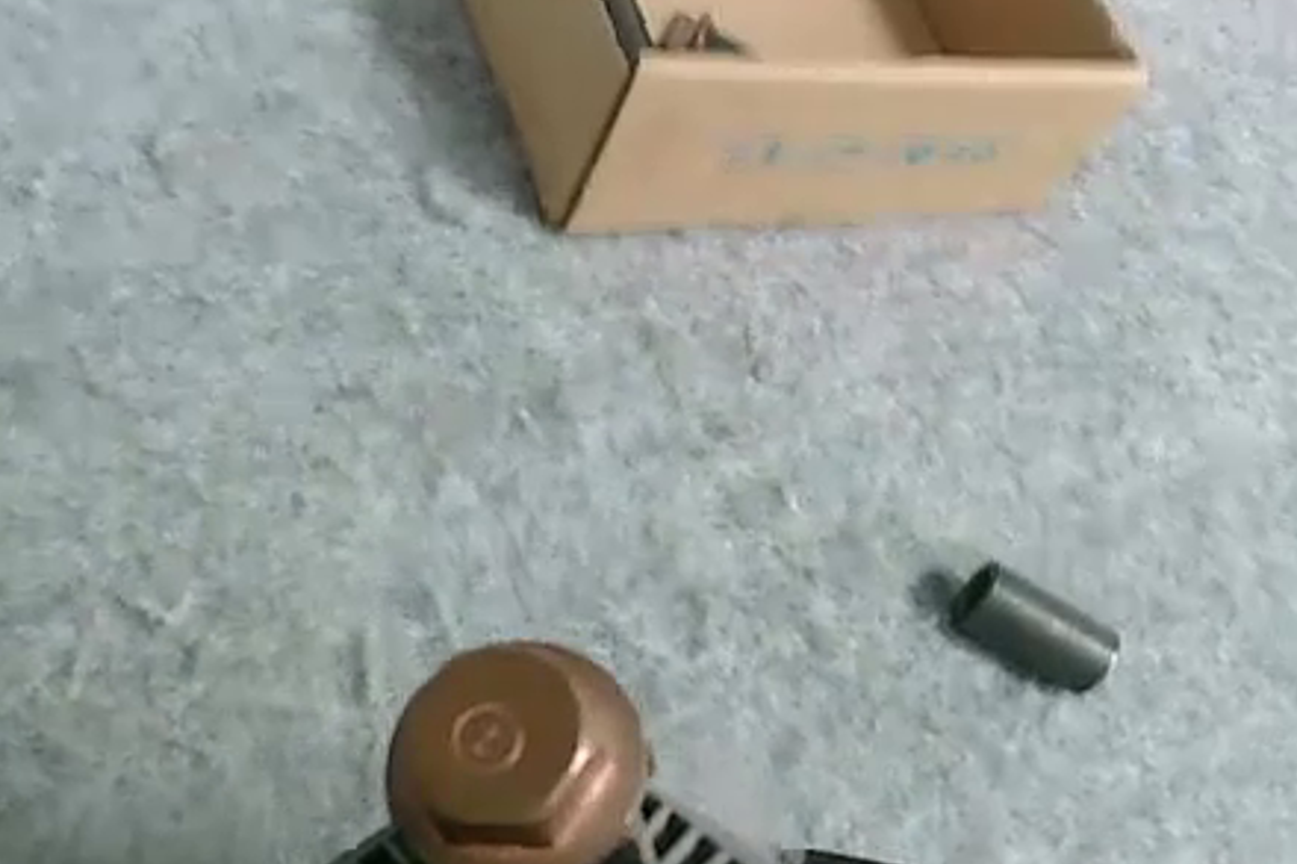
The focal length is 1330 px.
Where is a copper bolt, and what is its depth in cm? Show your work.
Location: (511, 762)
Endpoints: (410, 848), (620, 691)
Apparent size = √((620 - 410)² + (848 - 691)²) = 262 px
Physical size ≈ 2.2 cm
Depth = focal length × physical size / apparent size = 1330 × 2.2 / 262 = 11.2 cm
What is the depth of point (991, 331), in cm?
26.0
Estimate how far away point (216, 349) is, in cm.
21.5
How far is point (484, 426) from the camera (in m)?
0.225
